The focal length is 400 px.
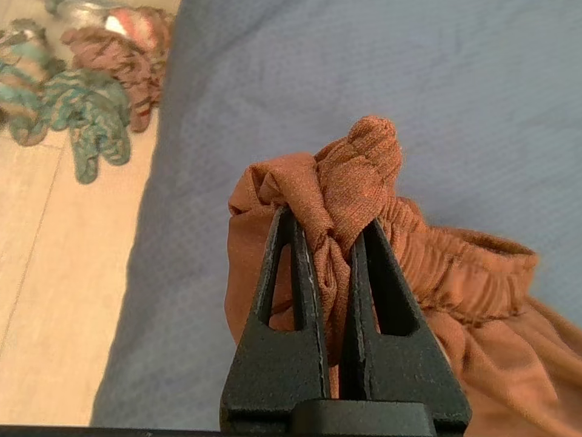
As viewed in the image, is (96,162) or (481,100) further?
(96,162)

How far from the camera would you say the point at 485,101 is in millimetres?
400

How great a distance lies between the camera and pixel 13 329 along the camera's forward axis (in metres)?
0.73

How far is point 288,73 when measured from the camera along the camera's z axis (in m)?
0.34

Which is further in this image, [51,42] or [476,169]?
[51,42]

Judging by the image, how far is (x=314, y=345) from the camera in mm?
81

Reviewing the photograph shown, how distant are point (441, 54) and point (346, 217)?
0.37m

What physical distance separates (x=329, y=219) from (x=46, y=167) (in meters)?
0.91

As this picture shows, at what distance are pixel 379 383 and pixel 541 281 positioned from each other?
344mm

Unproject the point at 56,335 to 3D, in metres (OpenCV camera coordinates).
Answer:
(-0.448, 0.223, 0.743)

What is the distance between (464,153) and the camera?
1.212 feet

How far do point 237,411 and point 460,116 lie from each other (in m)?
0.38

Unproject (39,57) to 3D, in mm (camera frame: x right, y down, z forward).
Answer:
(-536, -341, 836)

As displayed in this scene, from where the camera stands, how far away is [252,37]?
34.1 centimetres

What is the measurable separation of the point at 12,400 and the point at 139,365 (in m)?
0.65

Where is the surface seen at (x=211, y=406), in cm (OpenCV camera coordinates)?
(-5.0, 11.7, 24.4)

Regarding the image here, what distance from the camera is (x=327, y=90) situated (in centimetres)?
34.5

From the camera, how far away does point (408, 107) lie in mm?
369

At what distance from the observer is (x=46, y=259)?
0.78 m

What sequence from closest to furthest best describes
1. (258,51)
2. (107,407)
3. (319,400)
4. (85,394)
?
(319,400) → (107,407) → (258,51) → (85,394)

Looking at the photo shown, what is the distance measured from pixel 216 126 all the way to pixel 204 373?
178 millimetres

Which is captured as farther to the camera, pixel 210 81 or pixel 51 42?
pixel 51 42

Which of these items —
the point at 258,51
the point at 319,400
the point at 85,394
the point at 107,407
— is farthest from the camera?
the point at 85,394
